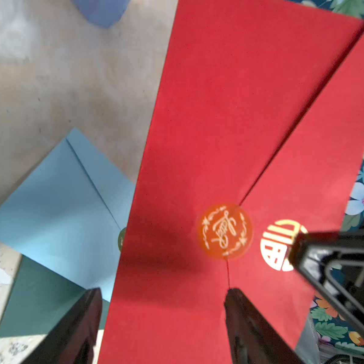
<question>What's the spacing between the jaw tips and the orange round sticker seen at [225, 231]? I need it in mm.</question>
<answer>About 45 mm.</answer>
